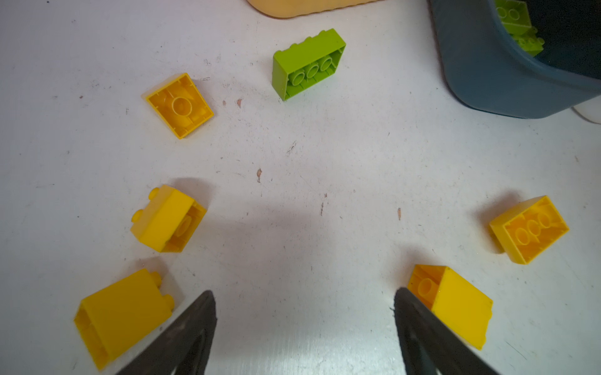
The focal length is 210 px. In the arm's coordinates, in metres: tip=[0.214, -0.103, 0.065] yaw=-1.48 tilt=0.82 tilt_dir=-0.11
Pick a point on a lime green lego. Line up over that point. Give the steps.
Lime green lego: at (305, 64)
Where the gripper would land: (283, 289)
Offset right in the picture ≈ 0.009 m
Offset up in the picture ≈ 0.156 m
Picture right, in the arm's axes = (cos(yaw), sin(yaw)) = (cos(-1.48), sin(-1.48)) = (0.091, -0.996)
Picture up, in the arm's axes = (-sin(yaw), cos(yaw)) = (0.996, 0.091)
Move = offset right * picture right + offset up * picture up = 0.009 * (0.091, -0.996) + 0.156 * (0.996, 0.091) = (0.156, 0.005) m
Target = tip + move = (0.214, -0.103) + (0.156, 0.005) = (0.370, -0.098) m
Distance to move = sqrt(0.156^2 + 0.005^2) = 0.156 m
Lined up already (within 0.02 m)? 0.156 >= 0.02, so no
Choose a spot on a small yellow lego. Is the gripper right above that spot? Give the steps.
Small yellow lego: at (166, 224)
Where the gripper would land: (283, 289)
Offset right in the picture ≈ -0.071 m
Offset up in the picture ≈ 0.037 m
Picture right, in the arm's axes = (cos(yaw), sin(yaw)) = (cos(-1.48), sin(-1.48)) = (0.091, -0.996)
Picture up, in the arm's axes = (-sin(yaw), cos(yaw)) = (0.996, 0.091)
Move = offset right * picture right + offset up * picture up = -0.071 * (0.091, -0.996) + 0.037 * (0.996, 0.091) = (0.030, 0.074) m
Target = tip + move = (0.214, -0.103) + (0.030, 0.074) = (0.244, -0.029) m
Distance to move = sqrt(0.030^2 + 0.074^2) = 0.080 m
Lined up (within 0.02 m)? 0.080 >= 0.02, so no
